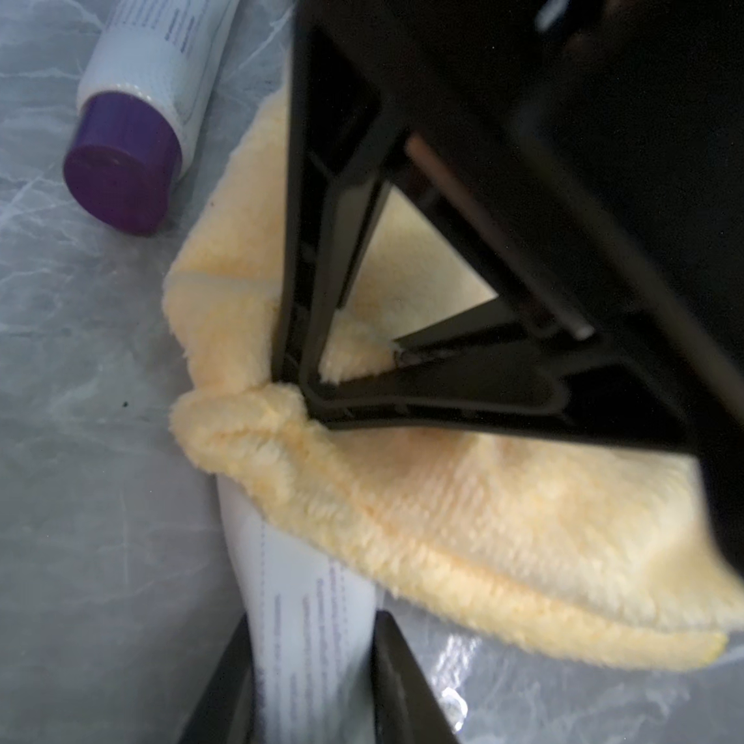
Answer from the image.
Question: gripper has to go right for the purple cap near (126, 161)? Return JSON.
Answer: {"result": false}

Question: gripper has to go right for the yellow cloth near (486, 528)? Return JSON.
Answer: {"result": true}

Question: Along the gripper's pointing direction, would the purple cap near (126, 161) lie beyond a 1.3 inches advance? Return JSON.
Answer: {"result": true}

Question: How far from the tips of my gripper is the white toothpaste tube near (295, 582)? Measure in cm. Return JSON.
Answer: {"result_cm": 2.0}

